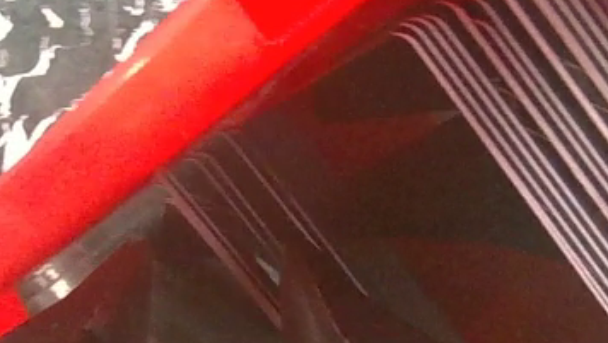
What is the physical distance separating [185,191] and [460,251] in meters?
0.06

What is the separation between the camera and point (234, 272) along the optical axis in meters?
0.16

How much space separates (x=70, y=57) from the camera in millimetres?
157

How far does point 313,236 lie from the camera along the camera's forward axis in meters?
0.15

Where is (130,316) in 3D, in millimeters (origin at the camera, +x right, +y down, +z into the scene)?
(-32, 27, 133)

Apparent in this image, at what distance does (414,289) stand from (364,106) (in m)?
0.04

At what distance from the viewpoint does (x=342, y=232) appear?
14.9 cm

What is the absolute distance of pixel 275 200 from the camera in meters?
0.15

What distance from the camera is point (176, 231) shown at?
0.522 ft

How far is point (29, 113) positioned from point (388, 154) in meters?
0.08

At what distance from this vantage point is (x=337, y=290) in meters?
0.12

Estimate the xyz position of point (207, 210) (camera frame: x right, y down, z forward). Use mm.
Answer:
(-21, 8, 156)

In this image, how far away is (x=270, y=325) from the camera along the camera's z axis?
16.2 centimetres

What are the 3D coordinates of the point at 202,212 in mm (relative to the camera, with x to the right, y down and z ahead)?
(-22, 9, 156)

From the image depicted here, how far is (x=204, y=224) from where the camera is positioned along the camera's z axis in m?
0.16
